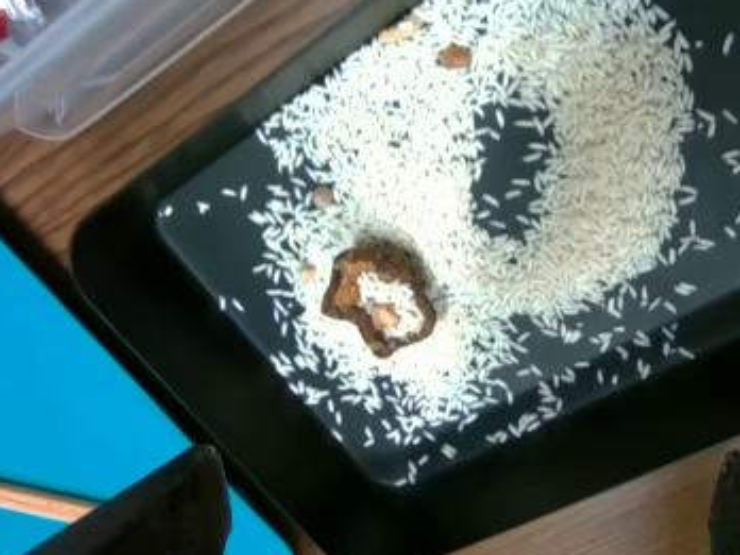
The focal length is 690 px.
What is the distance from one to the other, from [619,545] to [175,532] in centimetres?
28.4

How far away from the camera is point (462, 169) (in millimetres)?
247

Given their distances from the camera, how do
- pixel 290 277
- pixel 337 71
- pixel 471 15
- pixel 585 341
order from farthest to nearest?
pixel 290 277
pixel 585 341
pixel 337 71
pixel 471 15

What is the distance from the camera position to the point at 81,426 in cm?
35.9

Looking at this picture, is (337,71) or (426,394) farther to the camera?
(426,394)

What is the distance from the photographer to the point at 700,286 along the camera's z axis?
0.800 ft

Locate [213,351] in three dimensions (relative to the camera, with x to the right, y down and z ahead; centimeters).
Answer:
(-6.3, 3.0, 30.1)

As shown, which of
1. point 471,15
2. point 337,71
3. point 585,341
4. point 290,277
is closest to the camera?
point 471,15

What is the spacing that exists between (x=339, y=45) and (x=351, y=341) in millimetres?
120

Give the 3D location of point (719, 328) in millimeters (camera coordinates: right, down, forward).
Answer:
(134, 20, 250)

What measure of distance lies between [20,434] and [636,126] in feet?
1.07

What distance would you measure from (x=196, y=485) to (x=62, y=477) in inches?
12.81

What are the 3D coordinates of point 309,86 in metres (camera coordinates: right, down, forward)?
(-0.021, -0.069, 0.248)

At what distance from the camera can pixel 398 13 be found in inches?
8.96

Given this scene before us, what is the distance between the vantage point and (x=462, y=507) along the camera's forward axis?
0.980 feet

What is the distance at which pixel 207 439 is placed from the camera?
1.106ft

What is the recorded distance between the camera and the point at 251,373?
309 millimetres

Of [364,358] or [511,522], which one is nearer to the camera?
[511,522]

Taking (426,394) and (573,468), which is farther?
(426,394)

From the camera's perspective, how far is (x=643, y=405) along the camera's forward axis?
10.44 inches

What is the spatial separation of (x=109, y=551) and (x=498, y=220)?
7.85 inches

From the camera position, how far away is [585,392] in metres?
0.28

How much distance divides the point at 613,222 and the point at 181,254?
0.570 ft
